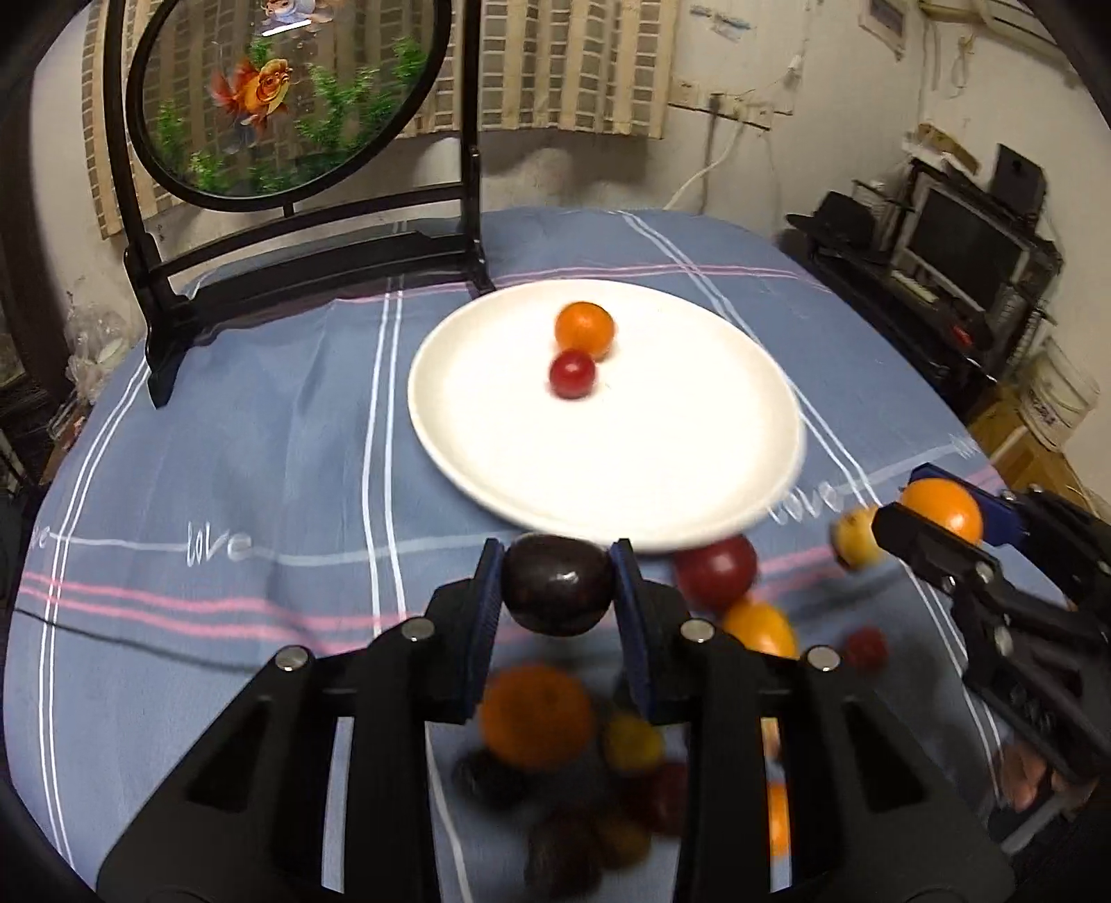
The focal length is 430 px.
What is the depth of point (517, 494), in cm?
22.3
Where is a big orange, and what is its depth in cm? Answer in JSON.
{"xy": [534, 713], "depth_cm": 13.2}
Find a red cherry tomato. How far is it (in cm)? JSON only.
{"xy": [573, 371], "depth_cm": 26.7}
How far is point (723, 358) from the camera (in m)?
0.310
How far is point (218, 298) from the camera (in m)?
0.308
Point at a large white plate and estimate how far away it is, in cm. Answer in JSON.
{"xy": [685, 443], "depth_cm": 26.3}
